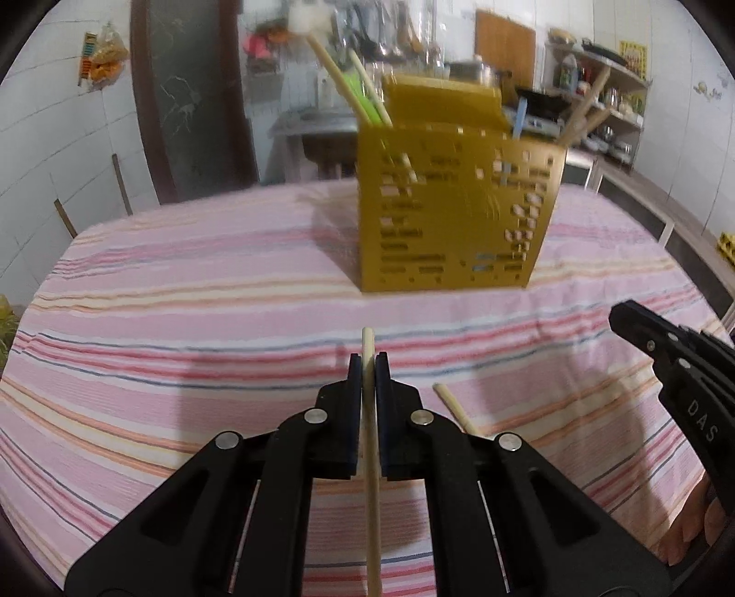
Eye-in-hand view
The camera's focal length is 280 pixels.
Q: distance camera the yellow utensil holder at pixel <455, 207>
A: Its depth is about 7.1 inches.
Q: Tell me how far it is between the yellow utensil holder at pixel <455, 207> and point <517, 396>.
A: Somewhere around 5.2 inches.
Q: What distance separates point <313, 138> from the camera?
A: Looks like 34.5 inches.
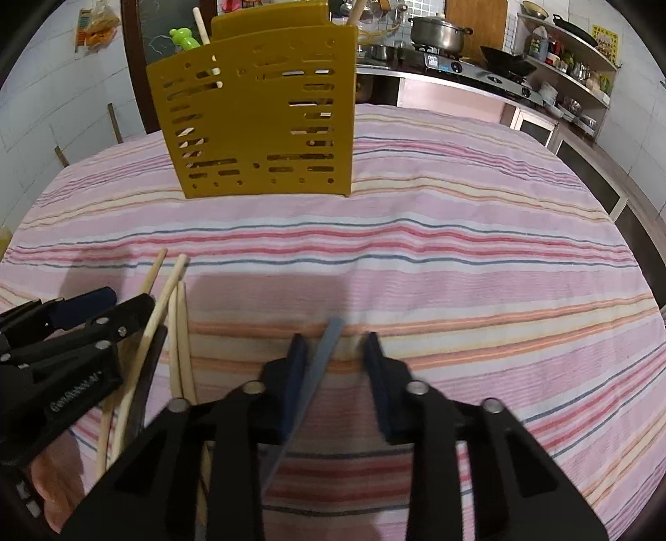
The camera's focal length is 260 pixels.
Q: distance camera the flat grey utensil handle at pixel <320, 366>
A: Its depth is about 4.5 inches.
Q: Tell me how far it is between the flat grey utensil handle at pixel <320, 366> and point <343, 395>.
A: Somewhere around 0.7 inches.
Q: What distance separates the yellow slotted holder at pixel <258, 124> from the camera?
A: Looks like 6.0 inches.
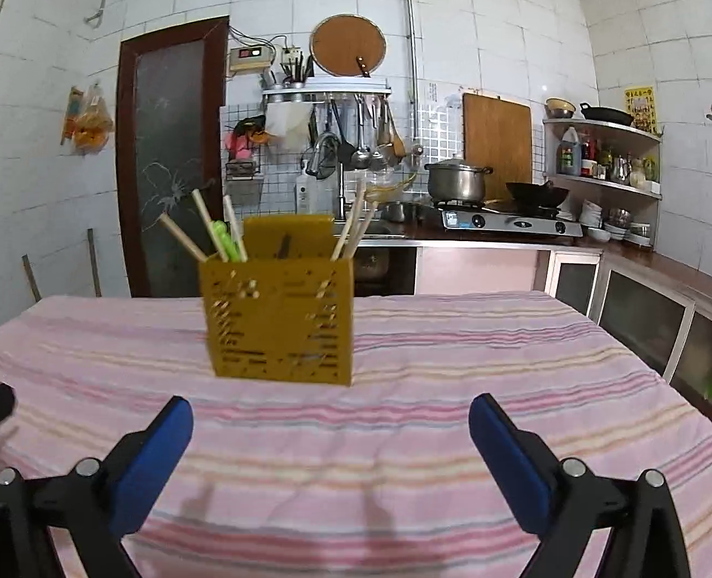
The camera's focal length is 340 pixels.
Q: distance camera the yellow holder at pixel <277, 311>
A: Its depth is about 12.3 inches.
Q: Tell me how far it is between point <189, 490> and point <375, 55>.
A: Somewhere around 70.1 inches.
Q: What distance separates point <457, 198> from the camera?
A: Looks like 49.6 inches.
